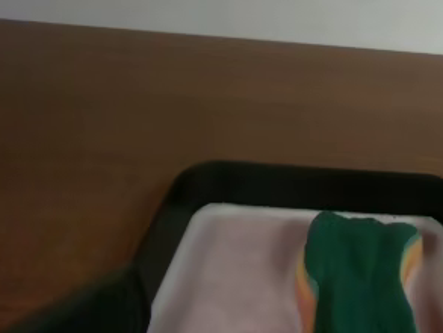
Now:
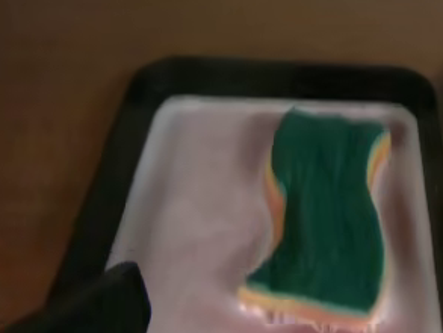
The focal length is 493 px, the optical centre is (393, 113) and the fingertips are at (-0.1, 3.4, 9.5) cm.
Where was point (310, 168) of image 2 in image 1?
[343, 266]
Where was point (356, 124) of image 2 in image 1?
[388, 225]
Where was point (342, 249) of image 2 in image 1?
out of view
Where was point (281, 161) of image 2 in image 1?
[314, 258]
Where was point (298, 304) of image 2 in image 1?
out of view
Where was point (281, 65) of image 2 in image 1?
[317, 173]
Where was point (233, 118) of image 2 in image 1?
[267, 223]
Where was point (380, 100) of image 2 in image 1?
[410, 214]
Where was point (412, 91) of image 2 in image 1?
[442, 203]
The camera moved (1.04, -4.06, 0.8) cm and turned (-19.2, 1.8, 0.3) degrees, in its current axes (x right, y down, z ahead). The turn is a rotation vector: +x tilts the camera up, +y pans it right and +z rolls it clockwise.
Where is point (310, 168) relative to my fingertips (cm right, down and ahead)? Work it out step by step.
In image 1: (343, 266)
Lens distortion: small
Corrected for the turn = (343, 266) rotated by (19.2, -1.8, -0.3) degrees = (330, 97)
Disparity in y = 97 - 168 = -71 px
Pixels from centre = 97 - 113 = -16 px
Depth = (focal length × move down - pixels from centre × move ahead) / disparity = (493 × (-4.06) - (-16) × 0.8) / (-71) = (-2001.58 - (-12.8)) / (-71) = -1988.78 / (-71) = 28.0 cm
Right of the camera = (x - centre x) × depth / focal length = (310 - 393) × 28.0 / 493 = -4.7 cm
Down from the camera = (y - centre y) × depth / focal length = (168 - 113) × 28.0 / 493 = 3.1 cm
From the fingertips = (right, down, depth) - fingertips = (-4.7, 3.1, 28.0) - (-0.1, 3.4, 9.5) = (-4.6, -0.3, 18.5) cm
Is that point where the fingertips would close? no
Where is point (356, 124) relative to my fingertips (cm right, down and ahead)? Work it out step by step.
In image 1: (388, 225)
Lens distortion: small
Corrected for the turn = (388, 225) rotated by (19.2, -1.8, -0.3) degrees = (373, 58)
Disparity in y = 58 - 124 = -66 px
Pixels from centre = 58 - 113 = -55 px
Depth = (focal length × move down - pixels from centre × move ahead) / disparity = (493 × (-4.06) - (-55) × 0.8) / (-66) = (-2001.58 - (-44)) / (-66) = -1957.58 / (-66) = 29.7 cm
Right of the camera = (x - centre x) × depth / focal length = (356 - 393) × 29.7 / 493 = -2.2 cm
Down from the camera = (y - centre y) × depth / focal length = (124 - 113) × 29.7 / 493 = 0.7 cm
From the fingertips = (right, down, depth) - fingertips = (-2.2, 0.7, 29.7) - (-0.1, 3.4, 9.5) = (-2.1, -2.7, 20.2) cm
Is that point where the fingertips would close? no
